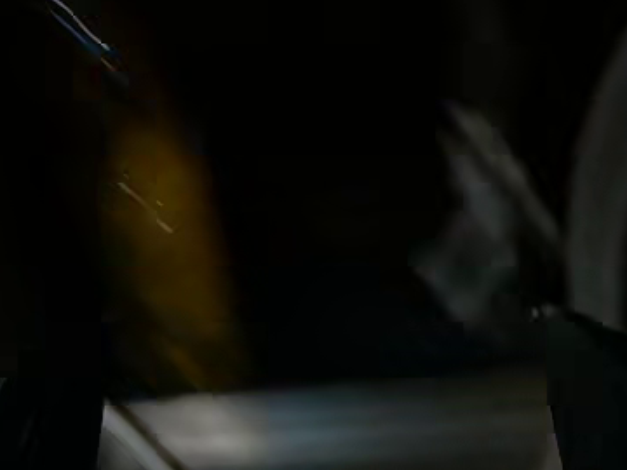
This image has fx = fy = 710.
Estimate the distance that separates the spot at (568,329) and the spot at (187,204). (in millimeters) 336 mm
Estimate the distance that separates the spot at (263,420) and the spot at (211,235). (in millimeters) 116 mm
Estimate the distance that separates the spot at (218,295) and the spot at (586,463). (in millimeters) 355 mm
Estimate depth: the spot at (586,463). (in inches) 3.7 in
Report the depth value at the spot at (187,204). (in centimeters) 41.5 cm
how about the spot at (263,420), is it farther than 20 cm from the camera yes
